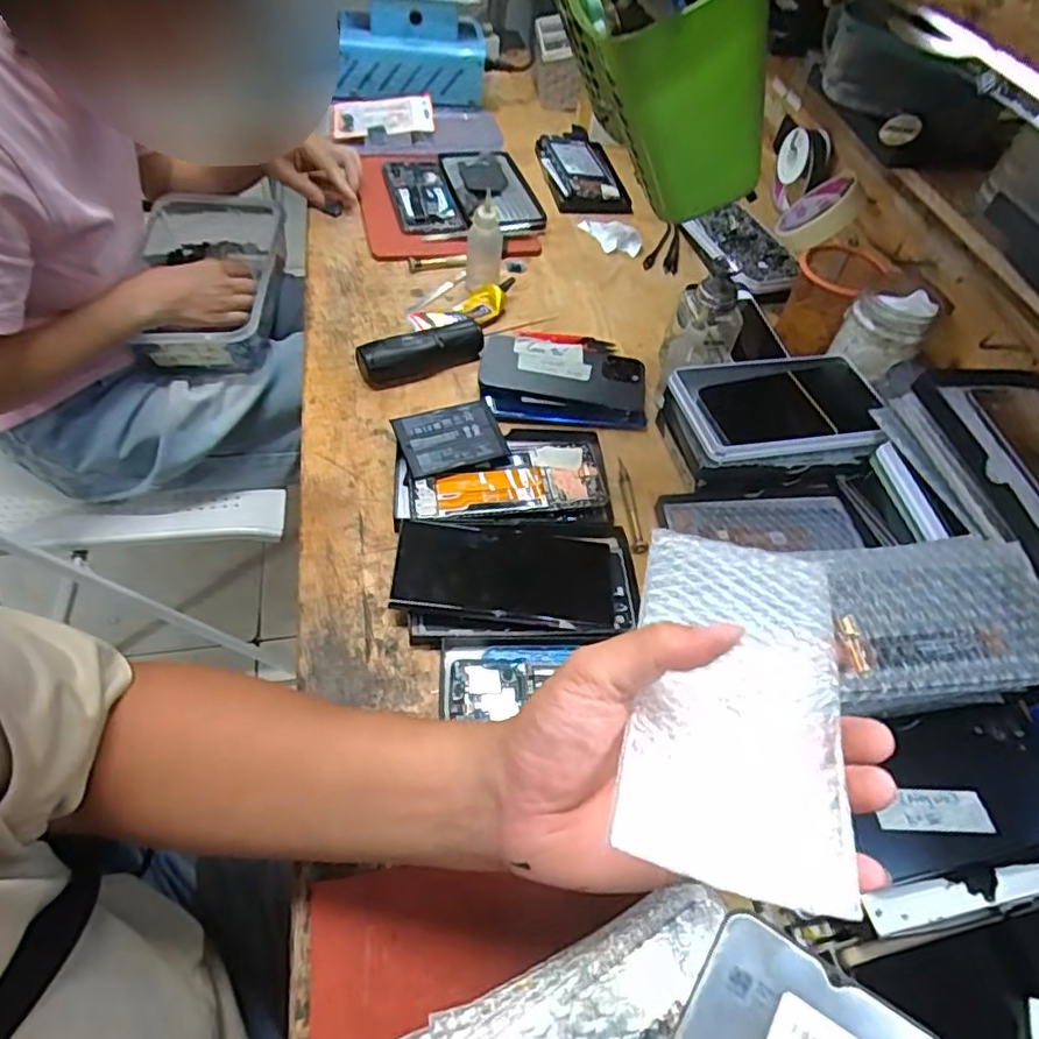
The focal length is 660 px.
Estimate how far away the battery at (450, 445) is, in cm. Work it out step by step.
Opposite edges: (399, 452), (501, 430)
True size across the line of sight ≈ 9.0 cm
Size in the image = √((501 − 399)² + (452 − 430)²) = 104 px
Distance from the camera = focal length × true size / size in the image = 660 × 9.0 / 104 = 57.1 cm
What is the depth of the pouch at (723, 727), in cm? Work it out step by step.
Opposite edges: (735, 545), (735, 894)
True size across the line of sight ≈ 15.1 cm
Size in the image = 894 − 545 = 349 px
Distance from the camera = focal length × true size / size in the image = 660 × 15.1 / 349 = 28.6 cm
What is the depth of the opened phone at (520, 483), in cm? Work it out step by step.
Opposite edges: (393, 489), (603, 466)
True size across the line of sight ≈ 17.7 cm
Size in the image = √((603 − 393)² + (489 − 466)²) = 211 px
Distance from the camera = focal length × true size / size in the image = 660 × 17.7 / 211 = 55.4 cm
